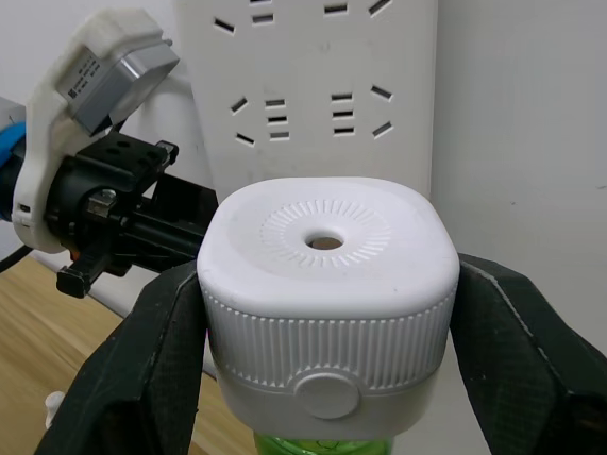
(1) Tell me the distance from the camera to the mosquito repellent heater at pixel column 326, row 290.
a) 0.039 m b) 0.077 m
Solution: b) 0.077 m
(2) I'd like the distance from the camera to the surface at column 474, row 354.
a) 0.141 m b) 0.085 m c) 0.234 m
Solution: b) 0.085 m
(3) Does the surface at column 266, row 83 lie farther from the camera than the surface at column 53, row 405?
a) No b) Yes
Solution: a) No
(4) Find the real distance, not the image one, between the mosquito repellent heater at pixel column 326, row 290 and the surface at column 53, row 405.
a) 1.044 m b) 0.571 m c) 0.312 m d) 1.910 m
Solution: c) 0.312 m
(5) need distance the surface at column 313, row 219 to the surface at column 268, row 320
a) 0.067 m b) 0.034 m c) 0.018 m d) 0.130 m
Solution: b) 0.034 m
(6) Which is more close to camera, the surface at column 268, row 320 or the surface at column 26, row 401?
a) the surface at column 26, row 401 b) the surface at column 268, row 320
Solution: b) the surface at column 268, row 320
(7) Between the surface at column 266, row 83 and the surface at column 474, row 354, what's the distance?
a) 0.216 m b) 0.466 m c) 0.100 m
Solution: c) 0.100 m
